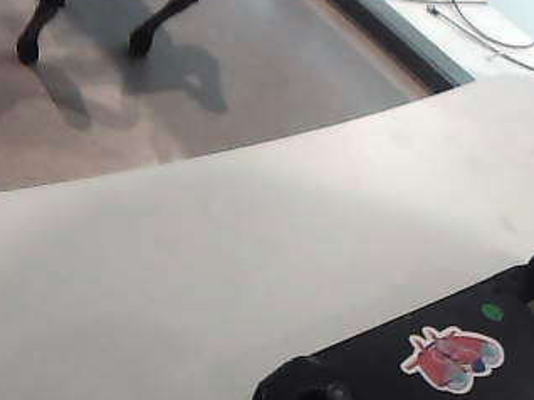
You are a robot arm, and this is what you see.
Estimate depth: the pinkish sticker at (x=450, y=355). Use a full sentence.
Along the camera's viewing axis, the pinkish sticker at (x=450, y=355) is 0.348 meters out.
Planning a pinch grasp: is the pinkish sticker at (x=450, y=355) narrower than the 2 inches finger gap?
Yes.
